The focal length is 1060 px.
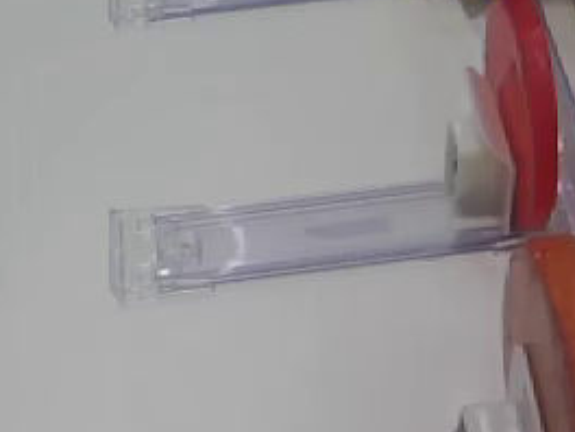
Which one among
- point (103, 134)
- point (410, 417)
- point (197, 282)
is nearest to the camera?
point (410, 417)

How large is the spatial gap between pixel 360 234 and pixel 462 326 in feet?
0.185

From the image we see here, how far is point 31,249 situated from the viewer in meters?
0.425

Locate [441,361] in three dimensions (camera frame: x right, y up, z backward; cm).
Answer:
(5.3, -5.0, -36.7)

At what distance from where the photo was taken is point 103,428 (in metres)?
0.370

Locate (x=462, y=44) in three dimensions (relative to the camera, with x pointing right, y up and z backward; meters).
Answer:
(0.077, 0.074, -0.466)

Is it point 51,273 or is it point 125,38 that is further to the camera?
point 125,38

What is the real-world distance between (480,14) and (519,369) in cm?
21.1

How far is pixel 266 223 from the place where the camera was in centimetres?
41.6

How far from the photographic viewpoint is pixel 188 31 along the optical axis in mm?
493

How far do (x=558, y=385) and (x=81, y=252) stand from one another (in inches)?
8.41

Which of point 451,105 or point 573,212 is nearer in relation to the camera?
point 573,212

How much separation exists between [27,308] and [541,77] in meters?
0.207

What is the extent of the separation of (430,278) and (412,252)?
1.3 centimetres

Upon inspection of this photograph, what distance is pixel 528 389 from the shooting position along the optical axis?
0.299 meters

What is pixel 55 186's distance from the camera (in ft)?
1.457

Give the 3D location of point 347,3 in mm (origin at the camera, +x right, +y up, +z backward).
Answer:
(28, 97, -491)

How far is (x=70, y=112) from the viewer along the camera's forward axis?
0.470 meters

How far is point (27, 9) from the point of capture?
1.691 ft

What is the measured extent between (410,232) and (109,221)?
4.73 inches

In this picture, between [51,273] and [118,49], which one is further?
[118,49]

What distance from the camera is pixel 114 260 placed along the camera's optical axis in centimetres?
41.6

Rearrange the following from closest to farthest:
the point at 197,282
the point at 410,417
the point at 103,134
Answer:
the point at 410,417
the point at 197,282
the point at 103,134
